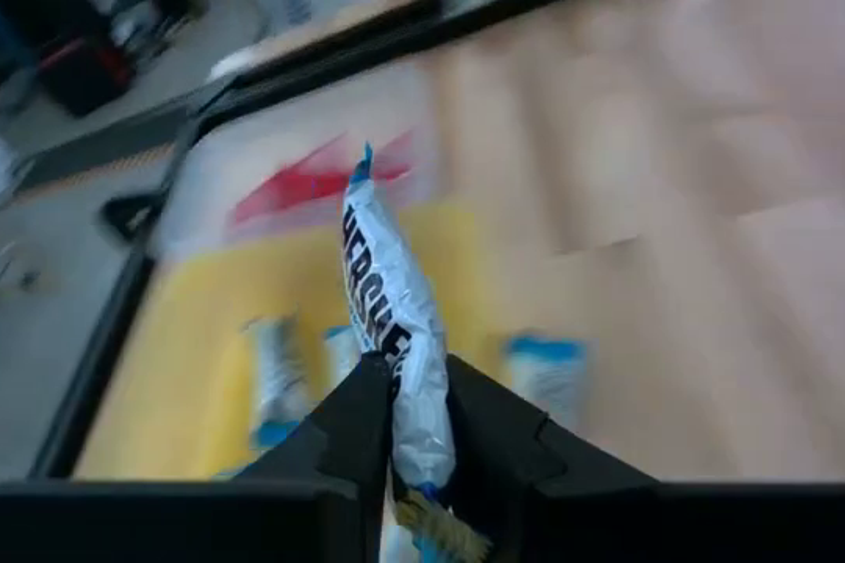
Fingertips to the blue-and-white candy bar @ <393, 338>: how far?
roughly 0.013 m
